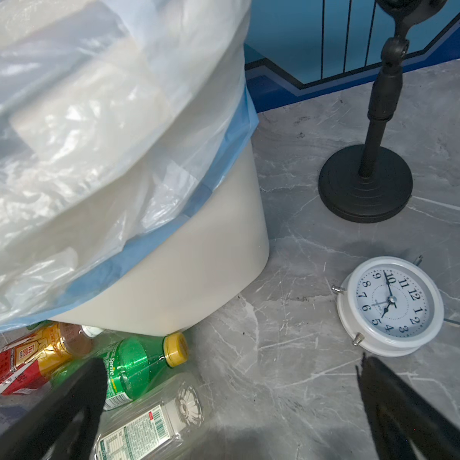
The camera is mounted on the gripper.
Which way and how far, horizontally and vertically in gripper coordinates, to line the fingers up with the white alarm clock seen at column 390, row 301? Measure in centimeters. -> Go 15.4 centimeters to the right and 8.7 centimeters down.
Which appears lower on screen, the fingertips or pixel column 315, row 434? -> In the image, pixel column 315, row 434 appears lower than the fingertips.
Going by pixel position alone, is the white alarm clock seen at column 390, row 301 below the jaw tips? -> No.
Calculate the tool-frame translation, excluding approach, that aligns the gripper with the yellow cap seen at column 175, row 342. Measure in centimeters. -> The alignment correction needed for the yellow cap seen at column 175, row 342 in the gripper's frame is 6.0 centimeters to the left and 15.0 centimeters down.
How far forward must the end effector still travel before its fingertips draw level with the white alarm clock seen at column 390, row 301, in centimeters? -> It's 12.7 centimeters.
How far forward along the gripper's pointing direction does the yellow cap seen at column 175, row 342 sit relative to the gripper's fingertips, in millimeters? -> Around 138 millimeters forward.
